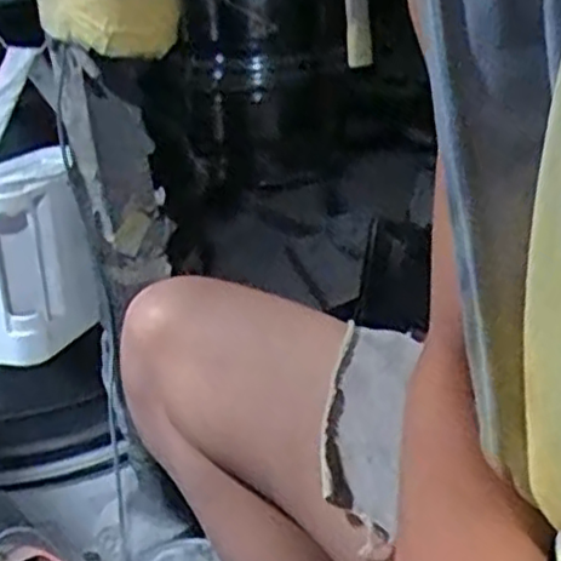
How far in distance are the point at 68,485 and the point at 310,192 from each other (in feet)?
2.985

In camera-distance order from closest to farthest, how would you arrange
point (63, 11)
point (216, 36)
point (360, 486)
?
point (360, 486) → point (63, 11) → point (216, 36)

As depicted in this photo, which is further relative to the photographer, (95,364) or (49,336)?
(95,364)

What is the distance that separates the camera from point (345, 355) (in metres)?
0.503

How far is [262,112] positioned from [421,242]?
2.964ft

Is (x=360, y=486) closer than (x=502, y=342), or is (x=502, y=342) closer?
(x=502, y=342)

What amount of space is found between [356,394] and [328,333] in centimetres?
5.2

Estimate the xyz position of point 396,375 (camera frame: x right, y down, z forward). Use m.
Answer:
(0.071, 0.058, 0.501)

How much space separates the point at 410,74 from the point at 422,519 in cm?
162.0

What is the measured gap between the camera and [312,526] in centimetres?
50.9

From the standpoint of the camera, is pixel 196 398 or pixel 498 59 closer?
pixel 498 59

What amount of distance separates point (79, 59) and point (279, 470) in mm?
363

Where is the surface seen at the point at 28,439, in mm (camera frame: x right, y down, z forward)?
(-320, 201, 1022)

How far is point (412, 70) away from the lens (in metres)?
1.876

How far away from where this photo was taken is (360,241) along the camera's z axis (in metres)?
1.473

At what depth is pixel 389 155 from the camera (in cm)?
180.8

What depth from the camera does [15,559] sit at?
775mm

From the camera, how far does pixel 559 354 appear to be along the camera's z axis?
272mm

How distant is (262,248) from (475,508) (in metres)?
1.292

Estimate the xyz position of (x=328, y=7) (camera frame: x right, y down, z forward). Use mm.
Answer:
(106, -596, 1778)

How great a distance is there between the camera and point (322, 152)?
174.7 cm

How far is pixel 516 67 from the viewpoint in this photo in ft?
0.919

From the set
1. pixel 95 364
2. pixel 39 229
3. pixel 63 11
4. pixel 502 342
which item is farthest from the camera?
pixel 95 364
